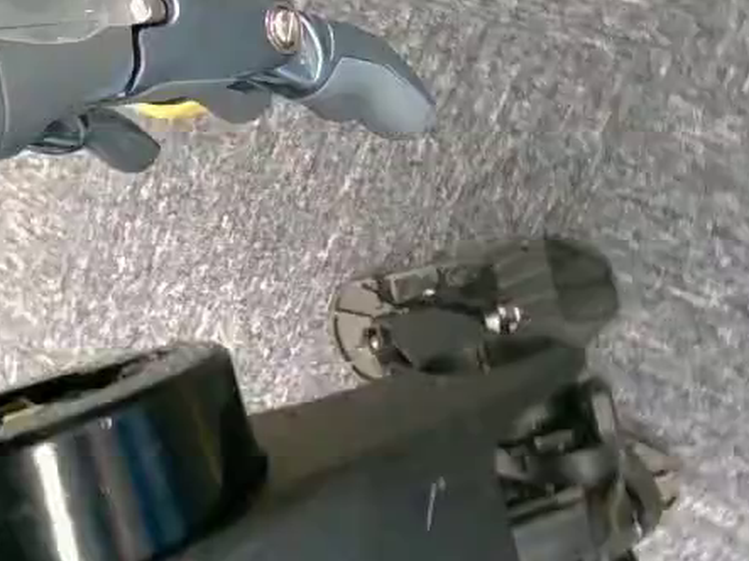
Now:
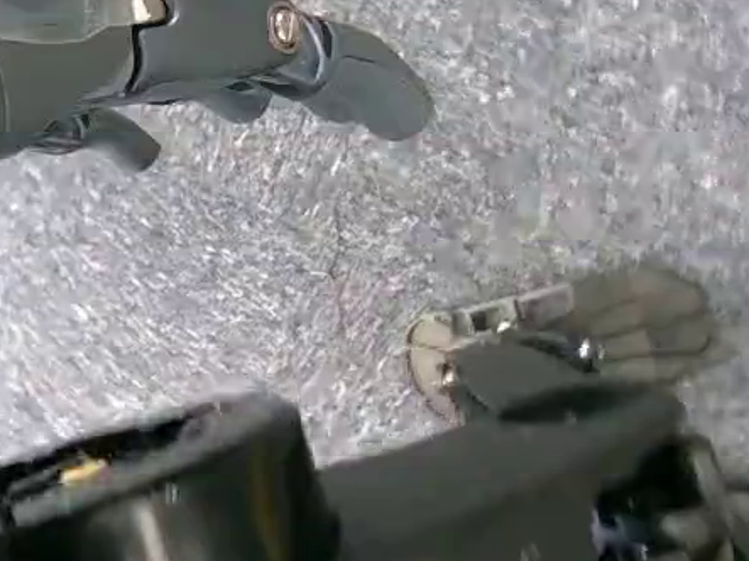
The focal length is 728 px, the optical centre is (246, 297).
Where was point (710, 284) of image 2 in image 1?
[611, 256]
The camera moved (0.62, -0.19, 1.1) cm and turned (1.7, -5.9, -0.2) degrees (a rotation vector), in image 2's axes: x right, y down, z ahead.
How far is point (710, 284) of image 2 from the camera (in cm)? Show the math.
In image 1: (611, 256)
Lens distortion: small
With the camera's turn undone = (611, 256) rotated by (-1.7, 5.9, 0.2) degrees = (710, 277)
Parallax in y = 277 - 284 = -7 px, too small to triangulate
Depth by eye ≈ 18.2 cm
